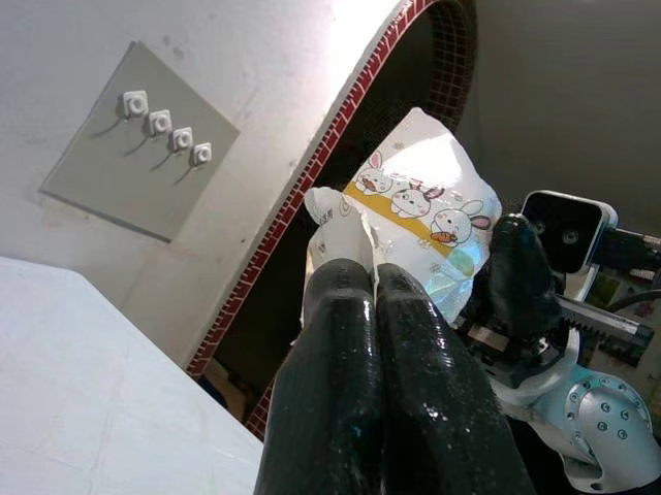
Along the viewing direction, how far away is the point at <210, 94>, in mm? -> I'd say 819 millimeters.
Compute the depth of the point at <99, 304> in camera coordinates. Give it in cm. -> Around 69.0 centimeters.
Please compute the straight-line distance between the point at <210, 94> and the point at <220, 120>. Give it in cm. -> Roughly 5.9 centimeters.
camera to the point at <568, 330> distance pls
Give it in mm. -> Estimated at 218 millimeters.
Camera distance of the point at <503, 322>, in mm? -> 196 millimeters from the camera.
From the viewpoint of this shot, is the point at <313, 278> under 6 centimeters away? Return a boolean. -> false
